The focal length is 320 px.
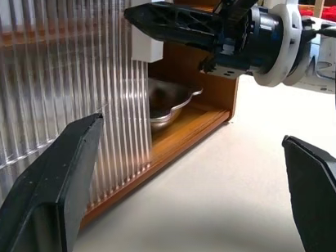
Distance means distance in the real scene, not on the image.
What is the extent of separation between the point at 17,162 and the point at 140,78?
124mm

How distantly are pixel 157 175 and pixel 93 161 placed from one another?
10.61 inches

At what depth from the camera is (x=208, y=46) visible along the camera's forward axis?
0.812ft

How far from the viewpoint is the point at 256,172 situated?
379 mm

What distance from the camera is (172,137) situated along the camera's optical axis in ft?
1.314

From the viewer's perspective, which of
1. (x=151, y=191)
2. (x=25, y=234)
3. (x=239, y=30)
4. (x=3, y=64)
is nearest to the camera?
(x=25, y=234)

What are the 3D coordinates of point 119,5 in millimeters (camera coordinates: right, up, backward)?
(-36, 90, -236)

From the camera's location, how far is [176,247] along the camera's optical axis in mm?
275

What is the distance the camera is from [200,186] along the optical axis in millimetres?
351

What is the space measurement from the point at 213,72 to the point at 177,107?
0.148 m

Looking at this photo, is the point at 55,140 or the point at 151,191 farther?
the point at 151,191

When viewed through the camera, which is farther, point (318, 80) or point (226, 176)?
point (226, 176)

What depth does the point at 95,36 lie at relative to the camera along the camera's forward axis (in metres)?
0.227

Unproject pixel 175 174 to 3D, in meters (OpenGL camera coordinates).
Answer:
(0.008, -0.054, -0.368)

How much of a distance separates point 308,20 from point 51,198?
0.246 m

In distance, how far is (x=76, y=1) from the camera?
20.5 cm

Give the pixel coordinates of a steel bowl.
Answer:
(170, 103)

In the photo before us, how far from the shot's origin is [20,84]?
19.1 centimetres
